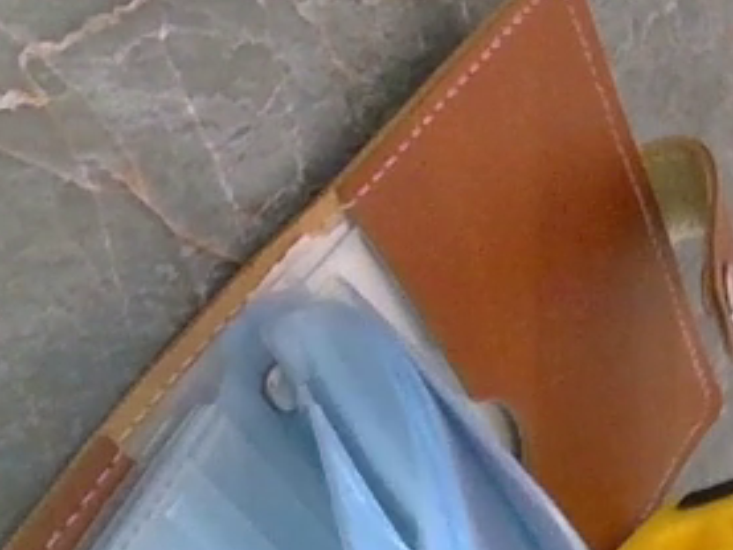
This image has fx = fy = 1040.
How far would I have to move to get from the brown leather card holder at pixel (554, 273) to the point at (506, 236) in a straight line?
A: 2.9 centimetres B: 1.4 centimetres
Answer: B
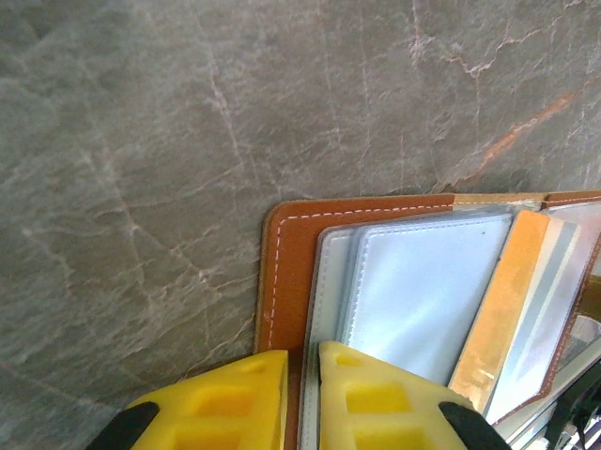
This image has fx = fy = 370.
How far would I have to move to get from the brown leather card holder at pixel (282, 272) to the point at (540, 402) in a straight line?
A: 147.5 centimetres B: 53.0 centimetres C: 88.4 centimetres D: 31.8 centimetres
Answer: D
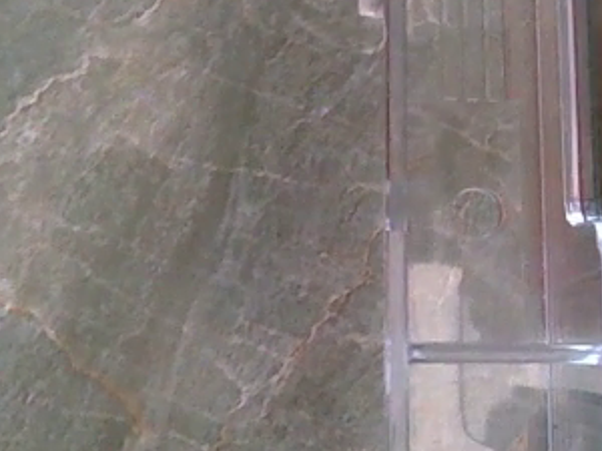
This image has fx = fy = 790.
How far would I have to move to get from the point at (77, 93) to the point at (261, 337) in a straight line?
A: 12.4 centimetres B: 25.9 centimetres C: 2.8 centimetres D: 5.9 centimetres
Answer: D
